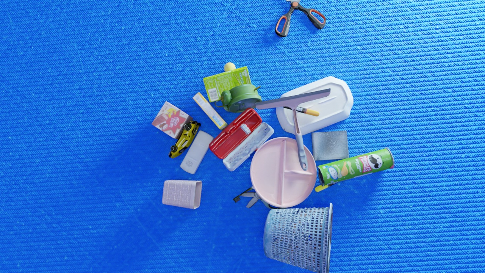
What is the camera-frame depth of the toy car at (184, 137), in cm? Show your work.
Edges: (195, 120), (173, 158)
Actual size across the line of sight: about 15.0 cm
Size in the image = sqrt((195 - 173)^2 + (158 - 120)^2) = 44 px
Focal length: about 350 px
Distance = focal length * actual size / size in the image = 350 * 15.0 / 44 = 119.3 cm
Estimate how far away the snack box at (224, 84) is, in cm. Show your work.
Edges: (206, 90), (250, 77)
Actual size across the line of sight: about 15.7 cm
Size in the image = sqrt((250 - 206)^2 + (90 - 77)^2) = 46 px
Distance = focal length * actual size / size in the image = 350 * 15.7 / 46 = 119.5 cm
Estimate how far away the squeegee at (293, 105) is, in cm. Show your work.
Edges: (303, 93), (303, 170)
Actual size across the line of sight: about 25.2 cm
Size in the image = 170 - 93 = 77 px
Distance = focal length * actual size / size in the image = 350 * 25.2 / 77 = 114.5 cm
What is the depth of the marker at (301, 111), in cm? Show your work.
Edges: (284, 106), (318, 115)
Actual size across the line of sight: about 11.8 cm
Size in the image = sqrt((318 - 284)^2 + (115 - 106)^2) = 35 px
Distance = focal length * actual size / size in the image = 350 * 11.8 / 35 = 118.0 cm
